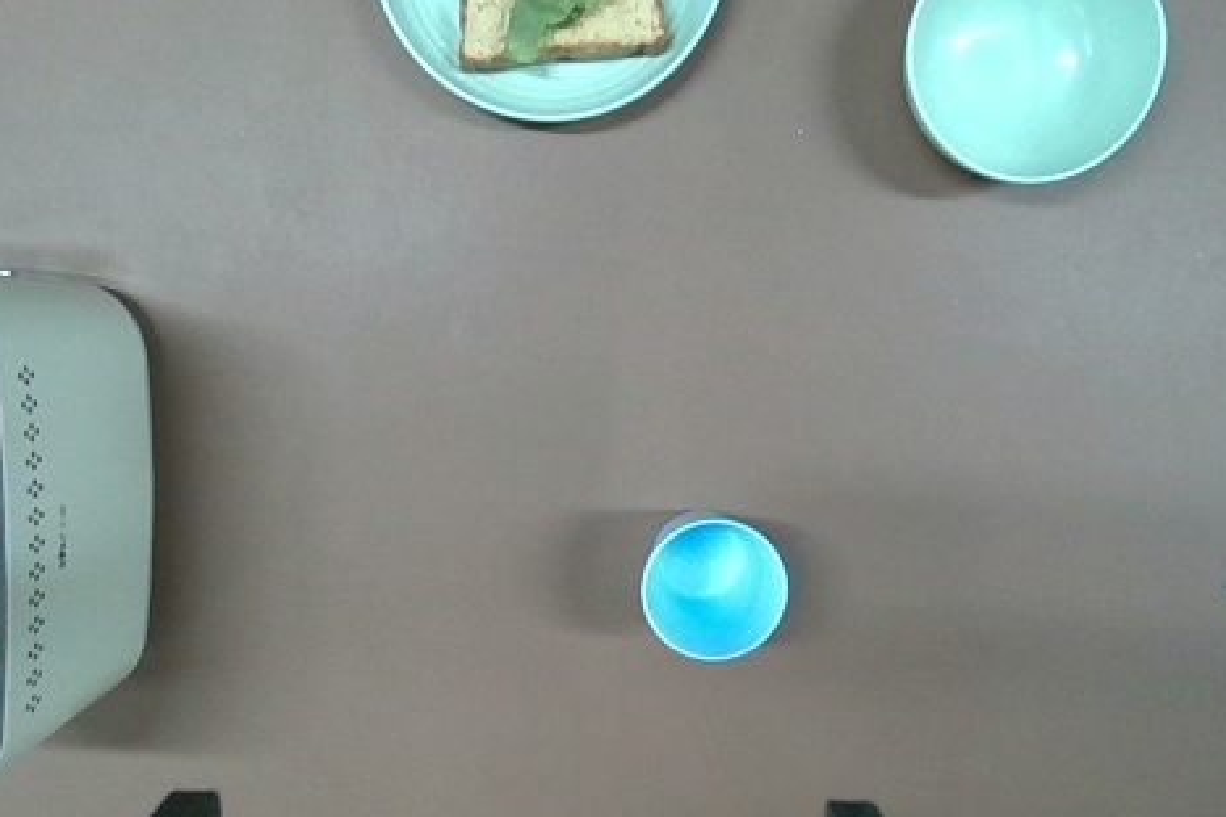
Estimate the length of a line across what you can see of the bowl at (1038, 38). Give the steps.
True size ≈ 13.3 cm
Opposite edges: (907, 48), (1164, 48)
Apparent size = 1164 - 907 = 257 px
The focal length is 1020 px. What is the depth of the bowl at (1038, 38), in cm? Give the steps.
Depth = focal length * true size / apparent size = 1020 * 13.3 / 257 = 52.8 cm
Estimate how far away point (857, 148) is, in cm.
58.9
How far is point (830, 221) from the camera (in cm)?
59.5
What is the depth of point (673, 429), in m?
0.613
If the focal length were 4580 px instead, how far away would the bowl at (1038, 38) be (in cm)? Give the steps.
Depth = focal length * true size / apparent size = 4580 * 13.3 / 257 = 237.0 cm
